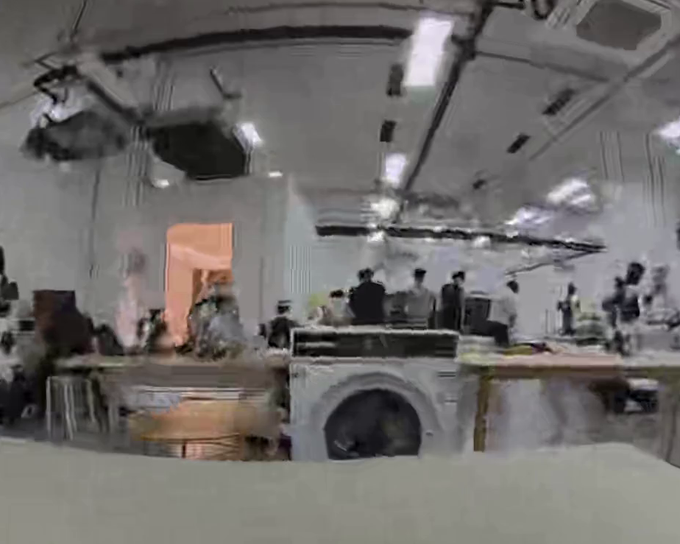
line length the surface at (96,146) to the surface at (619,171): 8.00 m
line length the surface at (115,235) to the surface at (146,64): 2.65 m
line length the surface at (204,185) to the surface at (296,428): 6.01 m
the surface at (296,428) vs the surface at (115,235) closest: the surface at (296,428)
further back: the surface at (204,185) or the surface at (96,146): the surface at (204,185)
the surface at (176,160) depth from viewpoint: 5.79 m
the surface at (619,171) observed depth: 5.75 m
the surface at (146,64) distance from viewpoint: 5.68 m
